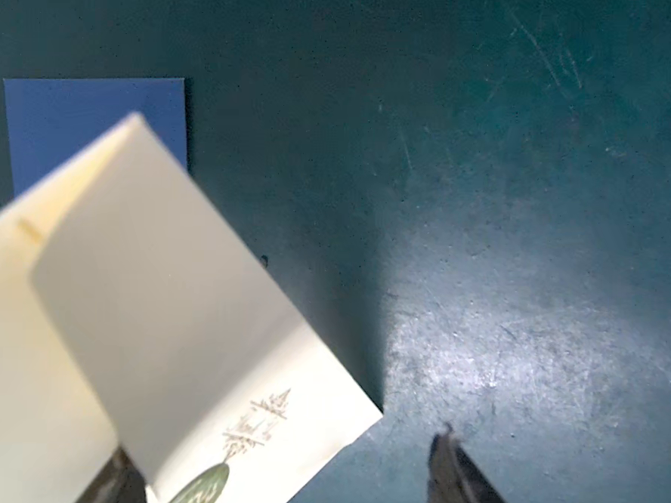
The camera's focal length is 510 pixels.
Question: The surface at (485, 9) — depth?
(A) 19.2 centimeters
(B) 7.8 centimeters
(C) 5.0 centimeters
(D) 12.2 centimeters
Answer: (A)

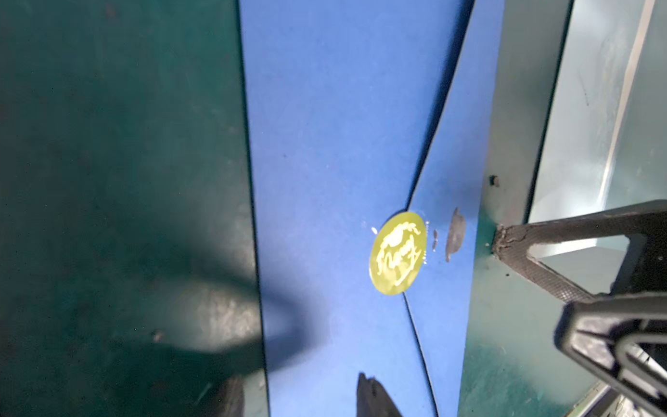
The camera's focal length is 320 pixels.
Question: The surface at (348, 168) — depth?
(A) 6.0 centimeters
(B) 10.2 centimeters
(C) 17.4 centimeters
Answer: (B)

